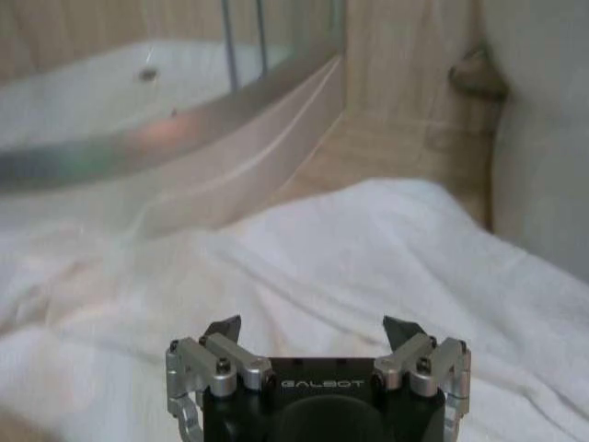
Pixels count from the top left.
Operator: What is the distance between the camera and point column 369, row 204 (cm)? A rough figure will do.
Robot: 61 cm
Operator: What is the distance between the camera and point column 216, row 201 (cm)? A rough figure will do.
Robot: 60 cm
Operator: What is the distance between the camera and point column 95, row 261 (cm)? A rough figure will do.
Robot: 55 cm
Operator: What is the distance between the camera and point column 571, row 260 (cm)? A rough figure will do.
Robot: 34 cm
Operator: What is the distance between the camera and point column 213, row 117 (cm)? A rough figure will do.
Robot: 57 cm
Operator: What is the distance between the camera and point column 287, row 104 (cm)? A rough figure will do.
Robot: 70 cm
